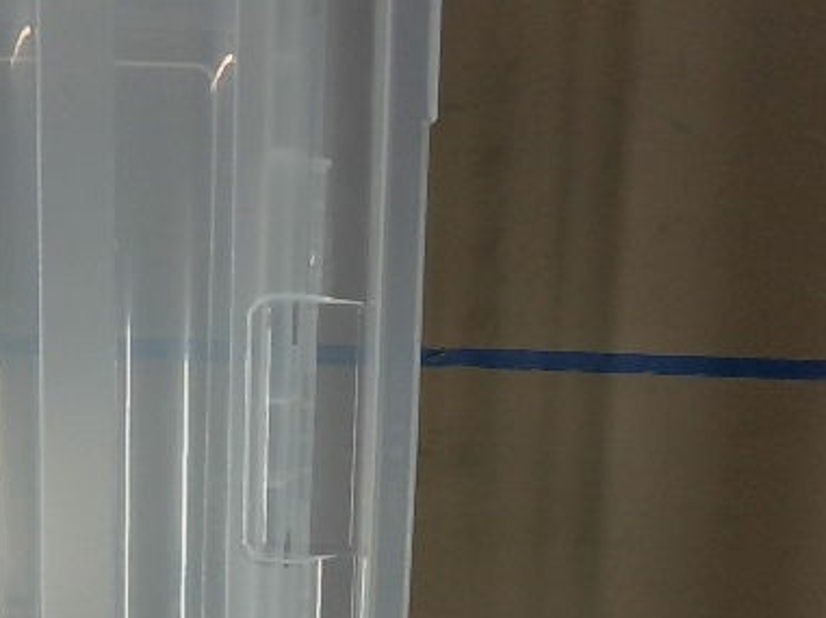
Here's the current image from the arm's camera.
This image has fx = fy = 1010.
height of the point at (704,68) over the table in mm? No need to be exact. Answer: 0 mm
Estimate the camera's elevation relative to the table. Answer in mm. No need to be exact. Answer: 494 mm
